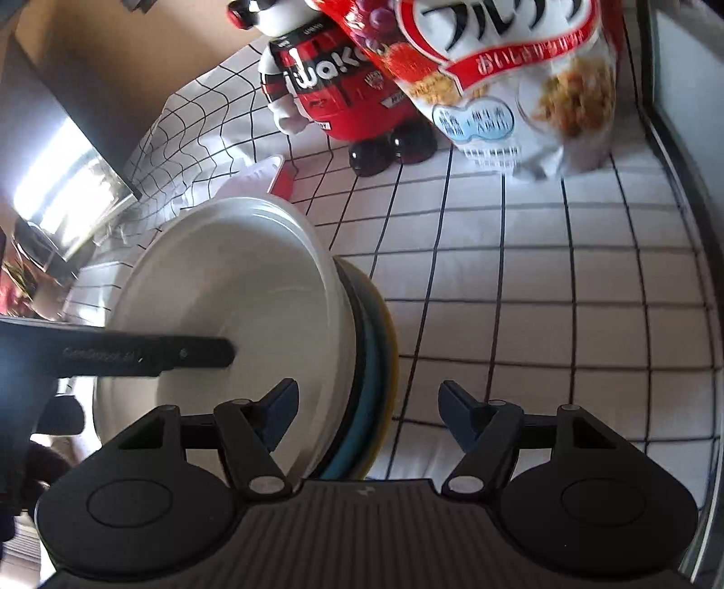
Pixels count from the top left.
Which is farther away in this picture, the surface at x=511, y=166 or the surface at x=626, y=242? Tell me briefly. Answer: The surface at x=511, y=166 is further away.
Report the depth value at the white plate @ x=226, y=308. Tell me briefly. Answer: Depth: 15.5 cm.
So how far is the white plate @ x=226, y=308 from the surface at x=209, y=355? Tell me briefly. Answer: The distance is about 2.4 cm.
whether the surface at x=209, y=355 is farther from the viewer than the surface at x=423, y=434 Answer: no
